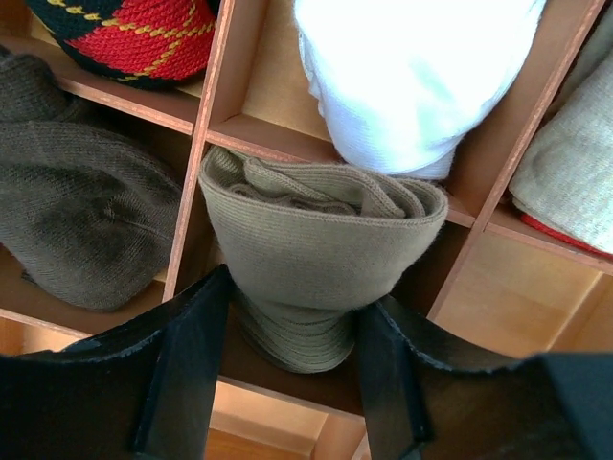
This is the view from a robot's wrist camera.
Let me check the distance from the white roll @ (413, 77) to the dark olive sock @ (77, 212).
Around 11.5 cm.

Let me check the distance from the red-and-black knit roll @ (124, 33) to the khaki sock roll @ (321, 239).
Around 8.2 cm.

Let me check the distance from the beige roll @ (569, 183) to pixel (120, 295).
Around 15.6 cm.

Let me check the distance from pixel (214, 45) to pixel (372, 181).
Around 5.3 cm.

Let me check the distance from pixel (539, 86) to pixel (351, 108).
Around 4.6 cm.

